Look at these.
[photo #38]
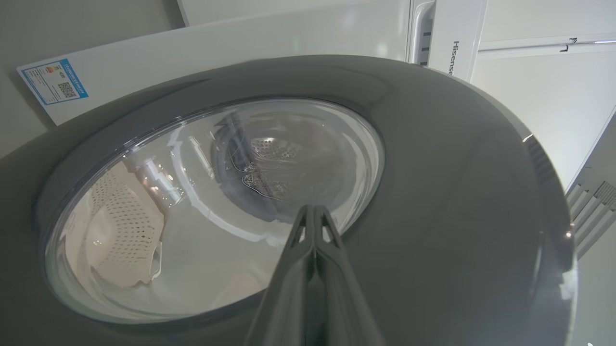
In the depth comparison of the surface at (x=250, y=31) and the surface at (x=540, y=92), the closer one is the surface at (x=250, y=31).
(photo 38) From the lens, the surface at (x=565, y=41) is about 29.6 inches away.
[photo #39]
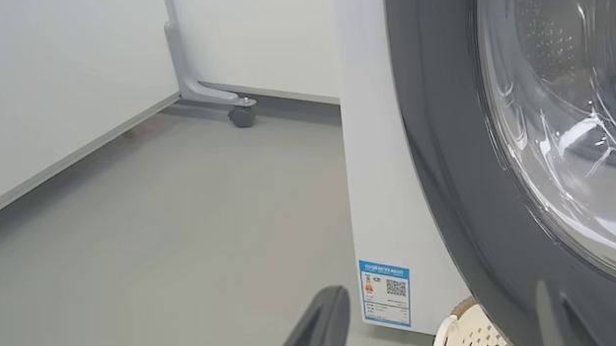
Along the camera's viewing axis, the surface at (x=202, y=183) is 34.0 inches out.
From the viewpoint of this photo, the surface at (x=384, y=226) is 20.5 inches away.
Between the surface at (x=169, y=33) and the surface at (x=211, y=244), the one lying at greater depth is the surface at (x=169, y=33).
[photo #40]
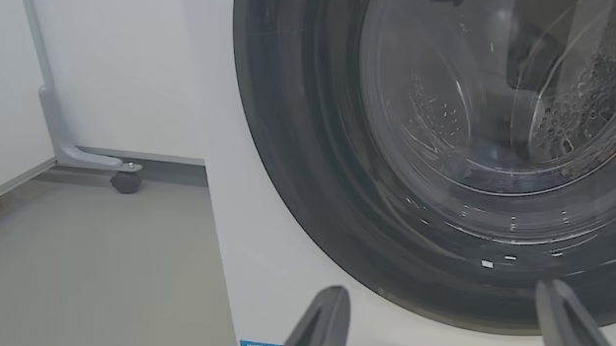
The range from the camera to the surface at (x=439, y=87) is 15.9 inches.
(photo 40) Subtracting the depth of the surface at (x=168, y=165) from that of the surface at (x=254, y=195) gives -24.5 inches.
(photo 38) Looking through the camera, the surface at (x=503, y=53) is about 30.6 inches away.
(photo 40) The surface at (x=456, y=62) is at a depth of 15.6 inches.
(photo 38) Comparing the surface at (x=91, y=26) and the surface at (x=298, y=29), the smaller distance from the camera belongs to the surface at (x=298, y=29).
